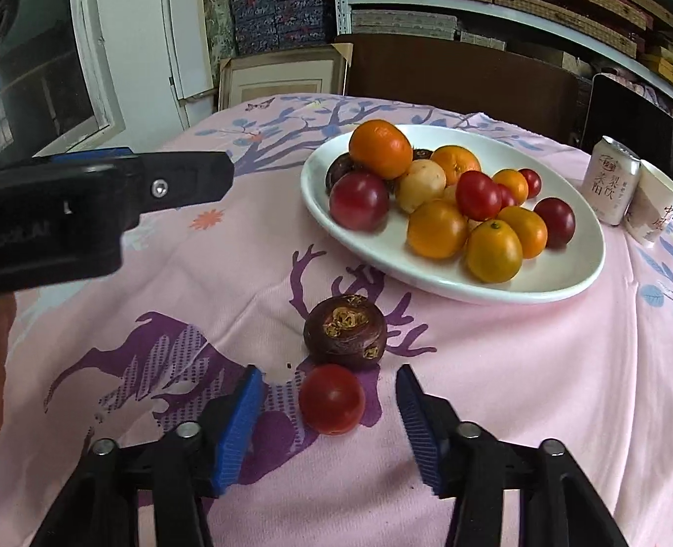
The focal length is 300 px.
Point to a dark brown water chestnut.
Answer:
(346,332)

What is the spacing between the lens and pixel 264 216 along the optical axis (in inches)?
9.43

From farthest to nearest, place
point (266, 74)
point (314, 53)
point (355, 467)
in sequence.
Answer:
point (266, 74) → point (314, 53) → point (355, 467)

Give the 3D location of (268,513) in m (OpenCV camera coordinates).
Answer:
(-0.029, 0.102, 0.097)

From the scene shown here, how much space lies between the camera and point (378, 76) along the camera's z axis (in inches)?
37.10

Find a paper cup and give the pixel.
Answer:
[655,203]

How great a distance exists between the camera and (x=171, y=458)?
0.189ft

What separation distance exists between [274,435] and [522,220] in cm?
19.3

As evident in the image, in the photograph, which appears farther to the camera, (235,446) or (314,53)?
(314,53)

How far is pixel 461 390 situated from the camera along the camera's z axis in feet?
0.442

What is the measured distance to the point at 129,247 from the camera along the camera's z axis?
0.229 metres

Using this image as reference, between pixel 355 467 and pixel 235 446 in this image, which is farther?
pixel 355 467

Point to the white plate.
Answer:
[451,281]

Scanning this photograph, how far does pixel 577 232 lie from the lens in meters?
0.194

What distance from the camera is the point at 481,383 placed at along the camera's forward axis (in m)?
0.136

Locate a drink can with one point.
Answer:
[611,181]

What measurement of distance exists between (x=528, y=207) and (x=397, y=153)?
14.8 centimetres

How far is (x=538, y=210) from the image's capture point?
19.4 cm

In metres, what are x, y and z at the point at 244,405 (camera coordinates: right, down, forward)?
(-0.031, 0.044, 0.093)

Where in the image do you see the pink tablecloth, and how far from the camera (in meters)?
(525, 378), 0.134 meters

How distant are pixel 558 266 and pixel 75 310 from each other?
1.237 feet

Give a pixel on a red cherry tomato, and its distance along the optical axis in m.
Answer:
(331, 406), 0.112 m

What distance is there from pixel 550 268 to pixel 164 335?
265 millimetres
